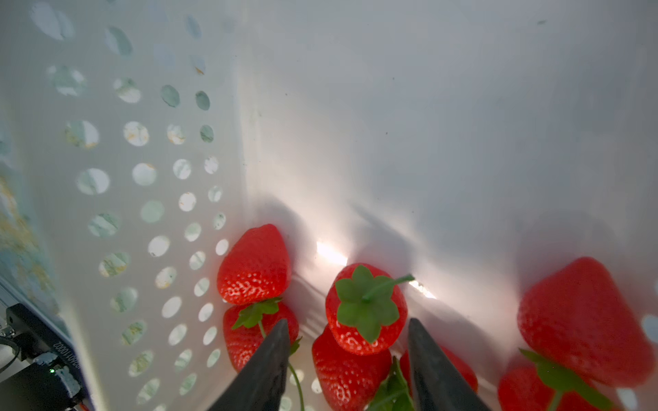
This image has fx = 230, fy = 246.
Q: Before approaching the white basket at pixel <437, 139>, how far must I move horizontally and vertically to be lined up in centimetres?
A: right 4.6 centimeters, up 6.4 centimeters
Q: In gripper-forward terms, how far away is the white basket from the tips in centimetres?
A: 4.9 centimeters
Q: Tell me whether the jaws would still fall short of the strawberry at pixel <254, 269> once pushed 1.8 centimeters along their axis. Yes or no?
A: yes
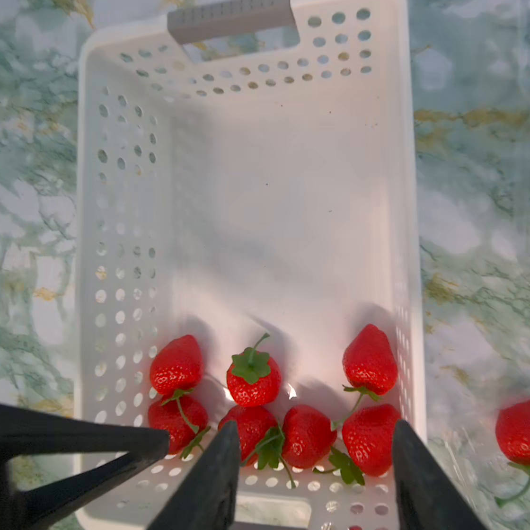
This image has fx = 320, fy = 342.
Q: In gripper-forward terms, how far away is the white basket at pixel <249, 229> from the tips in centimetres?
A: 19.0 centimeters
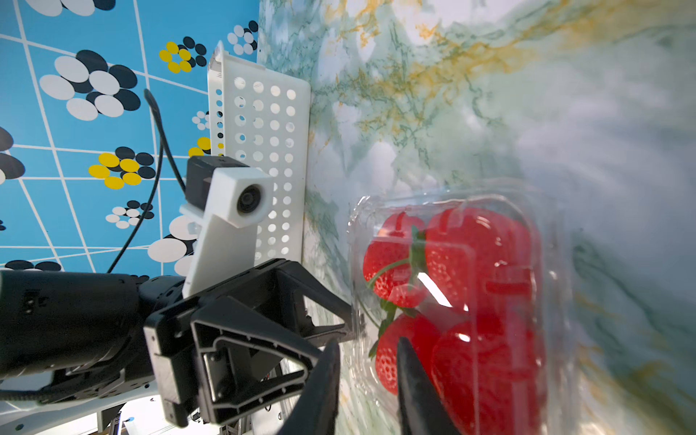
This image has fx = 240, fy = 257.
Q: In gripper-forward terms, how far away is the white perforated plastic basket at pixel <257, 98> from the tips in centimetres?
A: 18.7 centimeters
